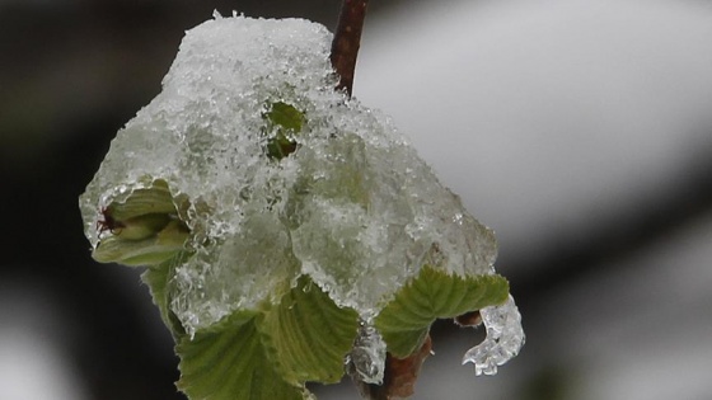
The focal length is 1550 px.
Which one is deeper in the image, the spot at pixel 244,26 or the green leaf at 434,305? The spot at pixel 244,26.
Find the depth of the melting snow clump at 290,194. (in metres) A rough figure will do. 0.19 metres.
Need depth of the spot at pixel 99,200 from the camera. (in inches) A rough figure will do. 7 inches.
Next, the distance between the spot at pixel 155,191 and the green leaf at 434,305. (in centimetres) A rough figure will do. 4 centimetres.
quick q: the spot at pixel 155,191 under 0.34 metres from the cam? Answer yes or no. Yes.
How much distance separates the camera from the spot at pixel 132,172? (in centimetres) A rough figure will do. 19 centimetres.
